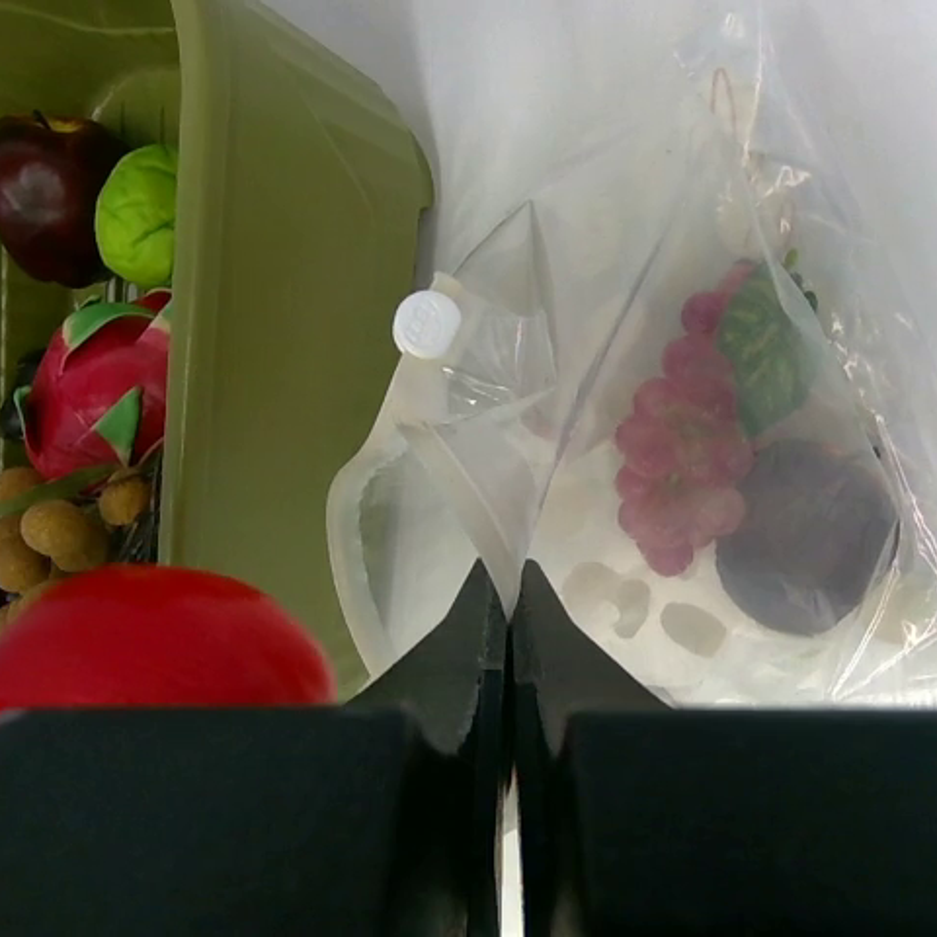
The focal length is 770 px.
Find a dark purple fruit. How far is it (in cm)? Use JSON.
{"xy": [811, 547], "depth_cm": 30.2}
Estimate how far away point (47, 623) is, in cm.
15.1
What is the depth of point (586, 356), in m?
0.33
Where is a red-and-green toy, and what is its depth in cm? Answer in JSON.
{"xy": [94, 401], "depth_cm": 33.8}
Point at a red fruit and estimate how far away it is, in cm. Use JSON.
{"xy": [122, 635], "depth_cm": 14.7}
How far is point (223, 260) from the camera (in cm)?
23.4
